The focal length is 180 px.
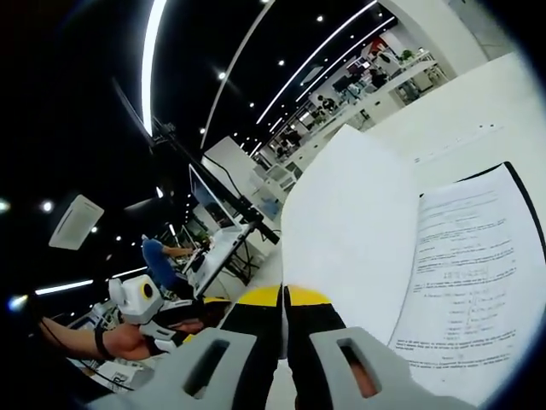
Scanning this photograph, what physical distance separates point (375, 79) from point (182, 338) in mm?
4624

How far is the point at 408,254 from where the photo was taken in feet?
0.615

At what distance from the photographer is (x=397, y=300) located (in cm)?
15.5

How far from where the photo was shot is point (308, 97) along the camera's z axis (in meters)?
5.167

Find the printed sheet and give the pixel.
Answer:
[469,266]

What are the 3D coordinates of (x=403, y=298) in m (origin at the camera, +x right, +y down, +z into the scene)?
(0.140, 0.101, 0.149)

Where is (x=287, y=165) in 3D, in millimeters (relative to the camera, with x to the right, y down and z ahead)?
(152, -806, 3266)

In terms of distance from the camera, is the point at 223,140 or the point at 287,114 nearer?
the point at 223,140

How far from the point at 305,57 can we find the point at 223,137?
3421mm

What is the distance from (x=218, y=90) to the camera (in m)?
2.630

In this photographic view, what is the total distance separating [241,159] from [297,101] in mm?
2730

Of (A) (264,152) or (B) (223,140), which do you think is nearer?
(B) (223,140)

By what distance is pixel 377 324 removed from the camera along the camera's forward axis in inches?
5.93

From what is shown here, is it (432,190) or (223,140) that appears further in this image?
(223,140)

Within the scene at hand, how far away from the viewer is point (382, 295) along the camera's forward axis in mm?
171

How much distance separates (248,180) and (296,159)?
6.386 ft

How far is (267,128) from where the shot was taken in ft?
18.139

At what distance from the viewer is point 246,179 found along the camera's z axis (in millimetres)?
4516
